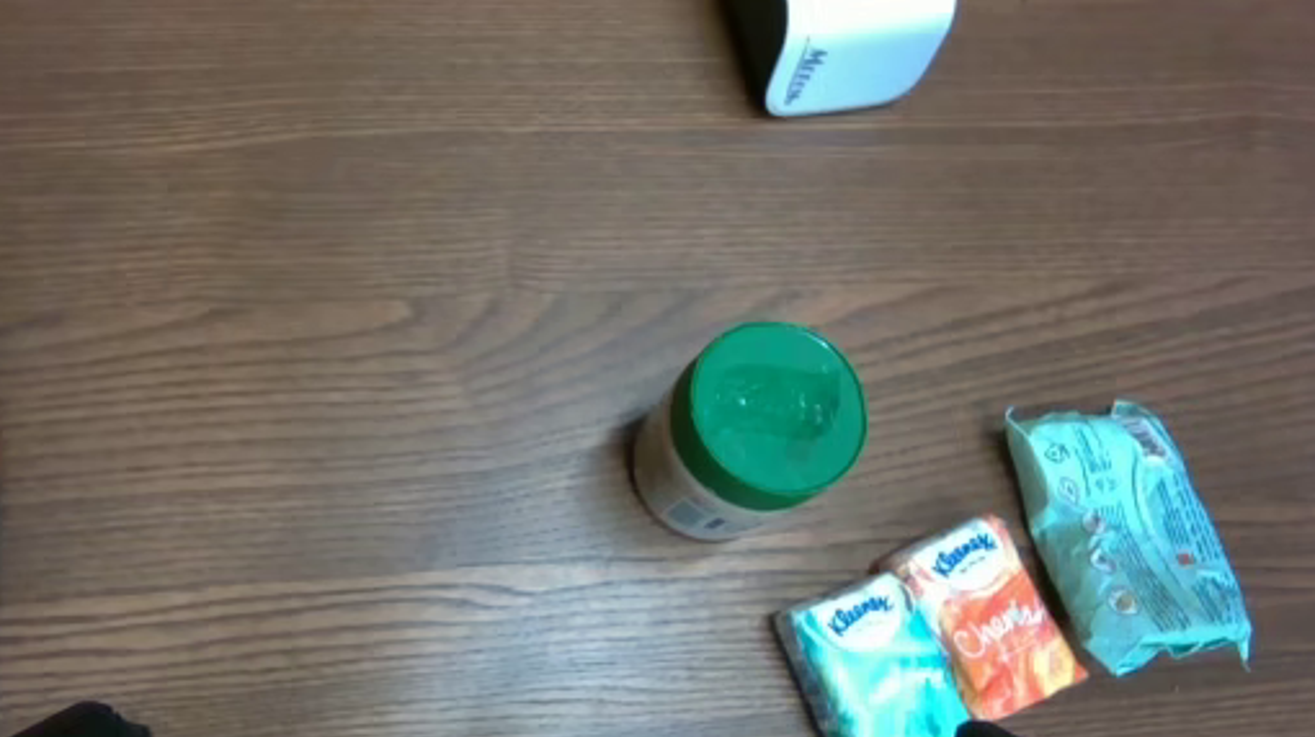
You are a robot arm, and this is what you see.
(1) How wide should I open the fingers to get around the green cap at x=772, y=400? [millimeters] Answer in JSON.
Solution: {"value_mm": 69}
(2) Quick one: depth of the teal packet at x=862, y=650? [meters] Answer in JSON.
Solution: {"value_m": 0.327}
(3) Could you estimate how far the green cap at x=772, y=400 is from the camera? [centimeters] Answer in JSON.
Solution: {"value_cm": 29.2}
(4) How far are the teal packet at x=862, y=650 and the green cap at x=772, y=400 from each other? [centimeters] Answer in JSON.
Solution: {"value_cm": 11.2}
